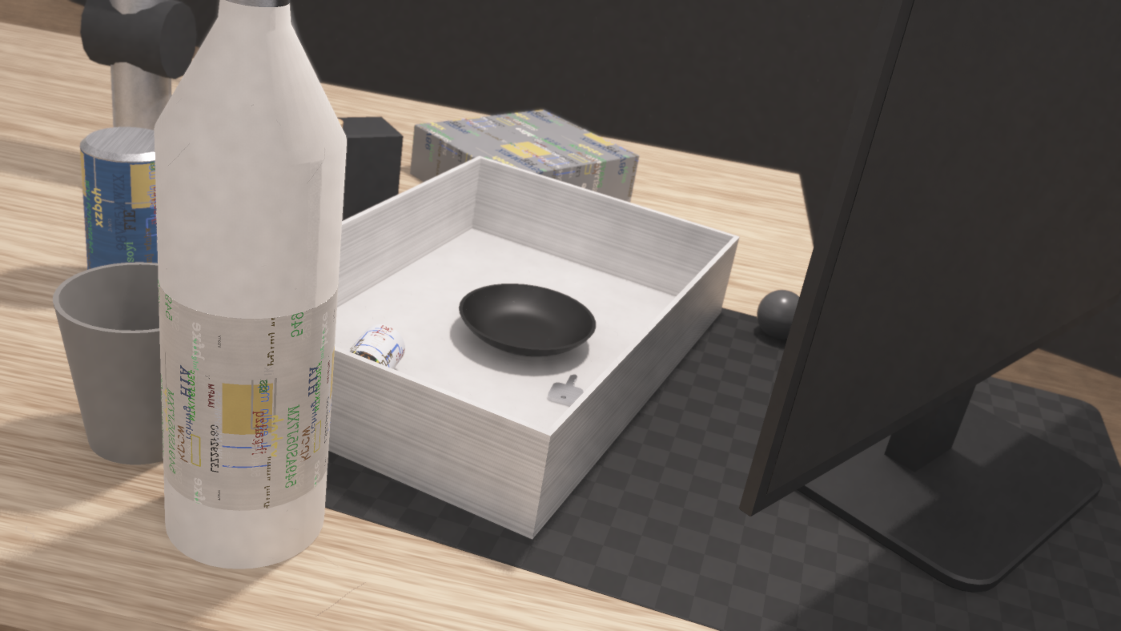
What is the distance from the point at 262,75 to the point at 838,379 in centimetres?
32.1

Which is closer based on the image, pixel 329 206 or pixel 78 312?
pixel 329 206

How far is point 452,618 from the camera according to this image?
560 mm

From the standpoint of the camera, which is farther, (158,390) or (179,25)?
(179,25)

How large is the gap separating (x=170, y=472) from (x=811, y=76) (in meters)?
3.083

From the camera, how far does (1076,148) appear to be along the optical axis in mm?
648

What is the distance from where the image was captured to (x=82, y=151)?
75.0 cm

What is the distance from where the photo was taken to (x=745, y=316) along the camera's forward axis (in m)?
0.943

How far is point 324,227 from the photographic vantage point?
0.502 metres

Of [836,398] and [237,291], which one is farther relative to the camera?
[836,398]

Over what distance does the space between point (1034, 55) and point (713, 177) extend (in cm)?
74.0

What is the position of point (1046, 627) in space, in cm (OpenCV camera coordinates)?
(29.1, 18.7, 62.7)

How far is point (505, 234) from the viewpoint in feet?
3.300

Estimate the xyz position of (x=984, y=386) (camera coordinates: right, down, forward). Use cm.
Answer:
(36.1, 6.0, 89.3)

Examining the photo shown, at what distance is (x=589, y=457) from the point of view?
0.687m

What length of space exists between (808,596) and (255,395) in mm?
338

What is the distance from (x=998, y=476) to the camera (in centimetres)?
74.9
